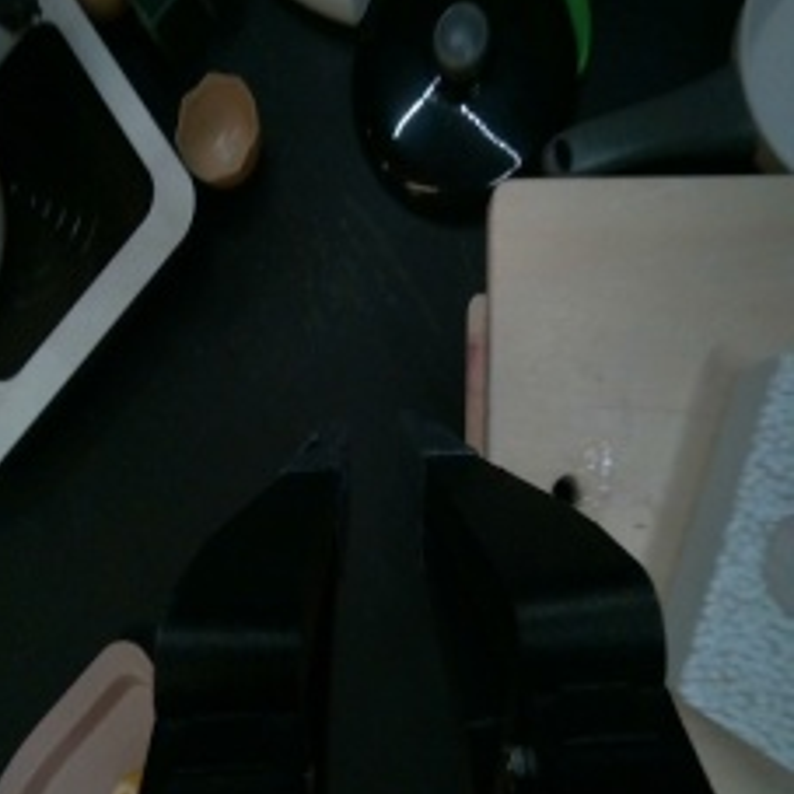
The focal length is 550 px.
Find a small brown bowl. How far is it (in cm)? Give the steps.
Position in the image: (218, 134)
Edge pixels: (176, 131), (260, 131)
Span in pixels = 260 - 176 = 84 px
Real span: about 5.0 cm
Distance = focal length * real span / span in pixels = 550 * 5.0 / 84 = 32.7 cm
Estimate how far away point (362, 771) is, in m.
0.267
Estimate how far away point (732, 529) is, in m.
0.142
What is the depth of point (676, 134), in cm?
26.2
